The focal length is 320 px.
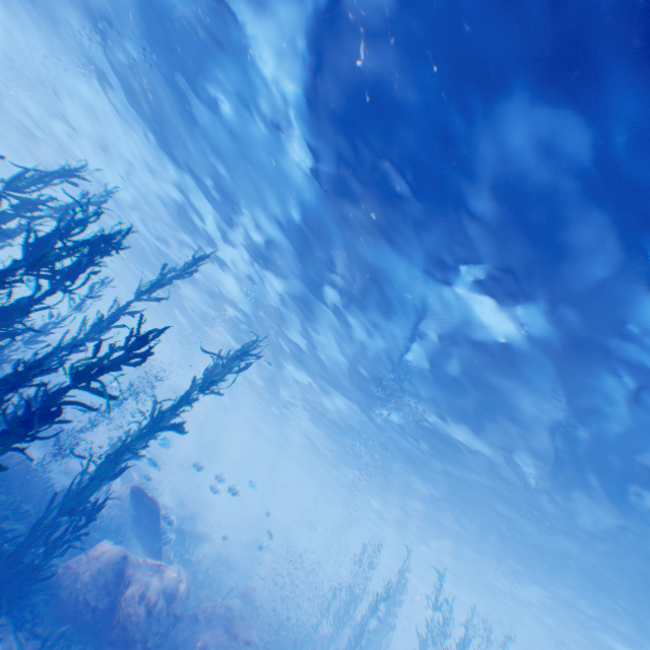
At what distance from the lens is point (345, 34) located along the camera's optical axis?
24.6 ft

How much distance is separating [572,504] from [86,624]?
18054 millimetres

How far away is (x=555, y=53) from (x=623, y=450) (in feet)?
38.4

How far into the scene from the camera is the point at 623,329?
8.17 meters

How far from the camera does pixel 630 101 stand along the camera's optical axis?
220 inches

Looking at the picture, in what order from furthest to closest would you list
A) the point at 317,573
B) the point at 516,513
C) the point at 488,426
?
the point at 317,573 → the point at 516,513 → the point at 488,426

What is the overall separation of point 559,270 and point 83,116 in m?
23.0

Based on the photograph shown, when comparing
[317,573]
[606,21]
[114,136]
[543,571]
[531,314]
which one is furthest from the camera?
[317,573]

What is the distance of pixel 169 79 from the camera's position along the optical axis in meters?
11.8

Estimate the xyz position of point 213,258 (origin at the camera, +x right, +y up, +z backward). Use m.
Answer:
(-6.63, 3.97, -19.38)

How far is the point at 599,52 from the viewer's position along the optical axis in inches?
214

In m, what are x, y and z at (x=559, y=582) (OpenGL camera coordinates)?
(14.95, -16.44, -20.75)

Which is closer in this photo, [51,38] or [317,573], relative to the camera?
[51,38]

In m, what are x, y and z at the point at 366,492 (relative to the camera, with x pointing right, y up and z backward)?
(4.45, -18.09, -35.19)

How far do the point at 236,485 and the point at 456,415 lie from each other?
11.1 m

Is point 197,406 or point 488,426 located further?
point 197,406

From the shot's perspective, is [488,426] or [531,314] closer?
[531,314]

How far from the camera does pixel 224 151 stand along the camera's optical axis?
495 inches

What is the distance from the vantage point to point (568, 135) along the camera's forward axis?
6367 mm

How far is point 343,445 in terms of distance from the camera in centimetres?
2873

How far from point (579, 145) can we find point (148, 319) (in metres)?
46.7

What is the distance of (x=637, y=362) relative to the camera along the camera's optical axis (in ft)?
27.9

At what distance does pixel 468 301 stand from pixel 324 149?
6.51m
